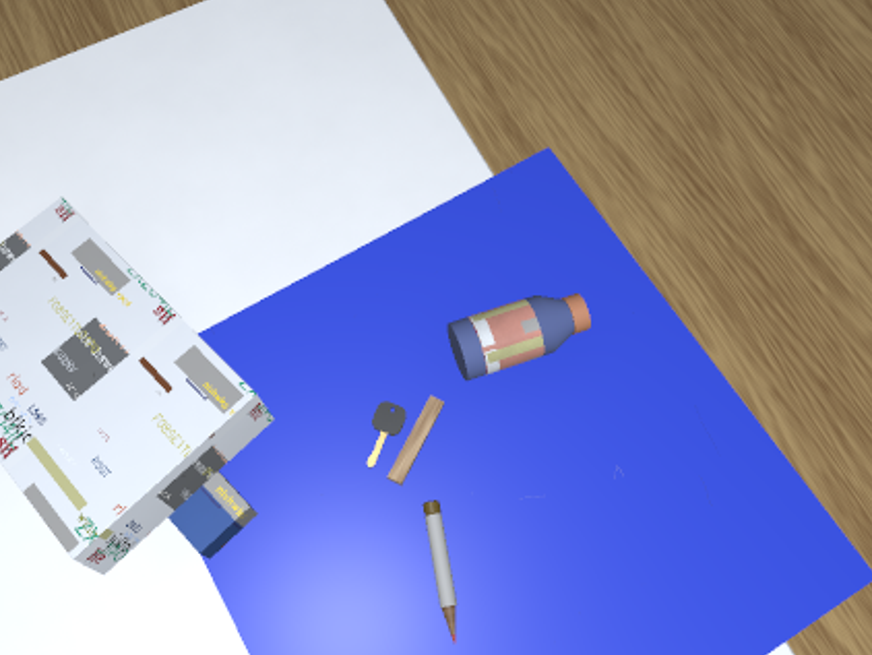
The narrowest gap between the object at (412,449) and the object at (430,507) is 2.2 cm.
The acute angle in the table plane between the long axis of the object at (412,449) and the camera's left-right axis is 63 deg.
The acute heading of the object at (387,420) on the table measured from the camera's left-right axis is 69 deg.
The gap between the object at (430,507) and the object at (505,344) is 9.3 cm.
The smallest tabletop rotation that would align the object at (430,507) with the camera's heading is 13 deg.
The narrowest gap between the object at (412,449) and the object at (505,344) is 2.3 cm.
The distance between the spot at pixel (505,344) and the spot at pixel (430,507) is 13.3 cm.
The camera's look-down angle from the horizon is 69 deg.
